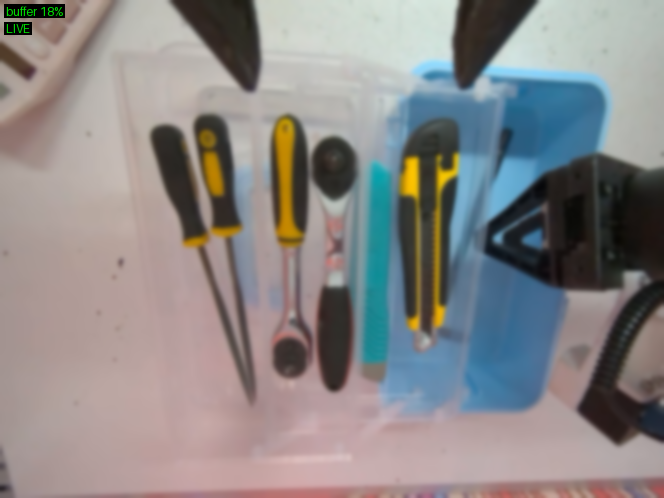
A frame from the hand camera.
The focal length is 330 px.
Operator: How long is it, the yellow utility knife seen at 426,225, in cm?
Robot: 16.0 centimeters
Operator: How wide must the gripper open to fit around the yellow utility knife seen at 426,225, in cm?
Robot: 3.8 centimeters
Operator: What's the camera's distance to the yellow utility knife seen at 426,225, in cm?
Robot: 23.3 centimeters
